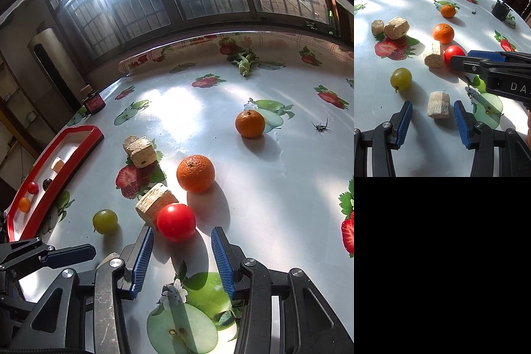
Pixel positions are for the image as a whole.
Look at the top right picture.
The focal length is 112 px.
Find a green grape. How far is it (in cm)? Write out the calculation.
Location: (401, 78)
Edges: (399, 67), (402, 91)
Span in pixels = √((402 - 399)² + (91 - 67)²) = 24 px
True span ≈ 2.7 cm
Depth = focal length · true span / span in pixels = 112 · 2.7 / 24 = 12.6 cm
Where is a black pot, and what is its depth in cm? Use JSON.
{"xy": [501, 9], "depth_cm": 28.8}
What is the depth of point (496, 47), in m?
0.221
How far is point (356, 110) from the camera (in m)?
0.111
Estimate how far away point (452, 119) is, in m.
0.130
